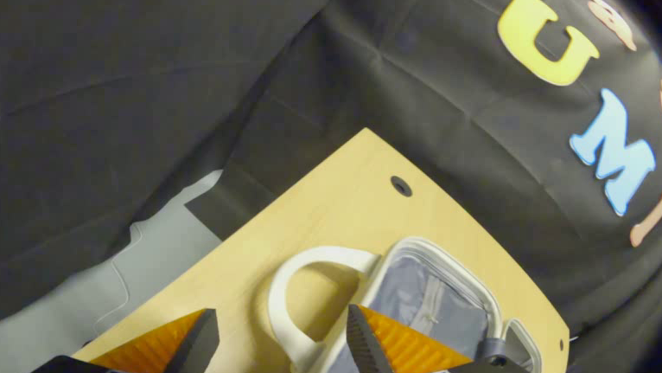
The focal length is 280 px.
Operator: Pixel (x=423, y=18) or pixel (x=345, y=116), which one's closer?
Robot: pixel (x=423, y=18)
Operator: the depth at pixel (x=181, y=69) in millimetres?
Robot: 575
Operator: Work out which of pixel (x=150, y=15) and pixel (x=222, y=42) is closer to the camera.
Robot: pixel (x=150, y=15)
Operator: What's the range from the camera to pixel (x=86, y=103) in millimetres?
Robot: 376
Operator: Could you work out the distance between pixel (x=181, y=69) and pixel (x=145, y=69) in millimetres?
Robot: 117
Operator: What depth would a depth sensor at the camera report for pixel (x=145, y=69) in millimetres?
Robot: 470
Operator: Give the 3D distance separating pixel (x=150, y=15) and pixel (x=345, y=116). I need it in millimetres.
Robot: 782
